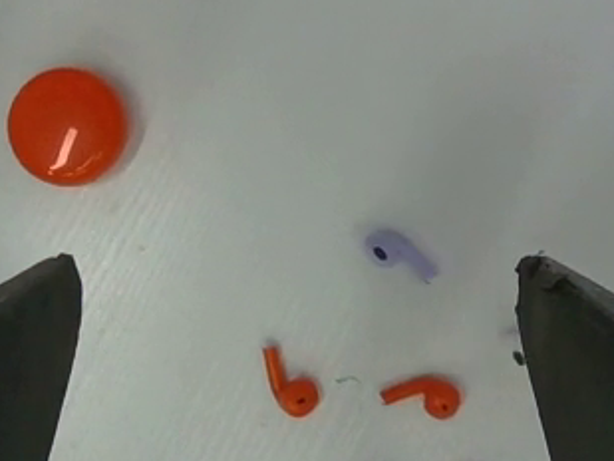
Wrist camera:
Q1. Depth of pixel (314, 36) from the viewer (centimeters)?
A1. The camera is 32.3 cm from pixel (314, 36).

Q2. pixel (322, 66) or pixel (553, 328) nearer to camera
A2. Looks like pixel (553, 328).

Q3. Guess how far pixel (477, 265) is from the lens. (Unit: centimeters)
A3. Pixel (477, 265) sits about 32.3 cm away.

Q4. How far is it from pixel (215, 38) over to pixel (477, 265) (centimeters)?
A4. Around 14.5 cm.

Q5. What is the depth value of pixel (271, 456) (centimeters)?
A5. Somewhere near 32.9 cm.

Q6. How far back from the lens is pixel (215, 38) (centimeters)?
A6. Roughly 32.5 cm from the viewpoint.

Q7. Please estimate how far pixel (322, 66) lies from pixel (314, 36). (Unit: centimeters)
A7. They're about 1.3 cm apart.

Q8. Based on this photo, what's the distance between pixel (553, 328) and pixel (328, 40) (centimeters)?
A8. About 21.8 cm, straight-line.

